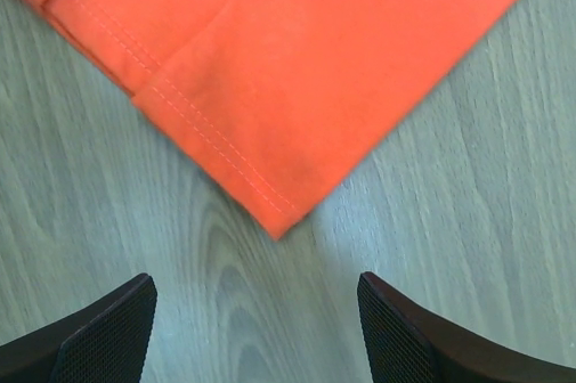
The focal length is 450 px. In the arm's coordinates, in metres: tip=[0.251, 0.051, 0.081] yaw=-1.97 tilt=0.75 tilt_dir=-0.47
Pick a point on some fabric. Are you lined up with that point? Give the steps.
Fabric: at (276, 59)
Going straight down, the gripper lands at: (250, 248)
Offset right in the image ≈ 0.014 m
Offset up in the image ≈ 0.086 m
Image right, in the arm's axes = (cos(yaw), sin(yaw)) = (cos(-1.97), sin(-1.97)) = (-0.389, -0.921)
Image up, in the arm's axes = (-sin(yaw), cos(yaw)) = (0.921, -0.389)
Move = offset right · image right + offset up · image up = 0.014 · (-0.389, -0.921) + 0.086 · (0.921, -0.389) = (0.074, -0.046) m
New position = tip + move = (0.251, 0.051) + (0.074, -0.046) = (0.325, 0.005) m
Length of the move = √(0.074² + (-0.046)²) = 0.087 m
Lined up (within 0.02 m)? 0.087 ≥ 0.02, so no
